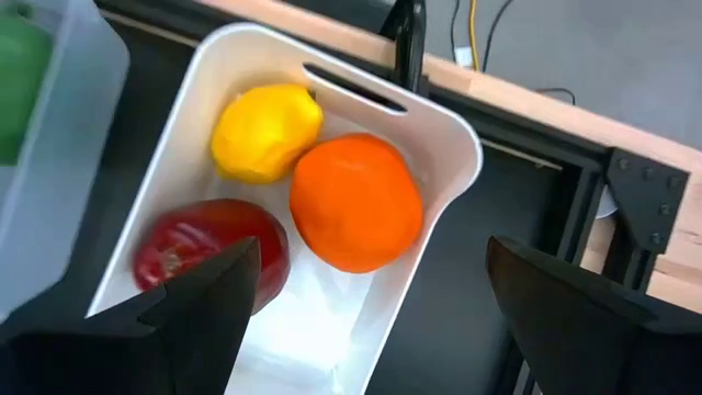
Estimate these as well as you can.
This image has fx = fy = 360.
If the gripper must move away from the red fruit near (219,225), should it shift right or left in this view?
right
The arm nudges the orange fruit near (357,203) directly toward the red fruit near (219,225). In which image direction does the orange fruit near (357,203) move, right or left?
left
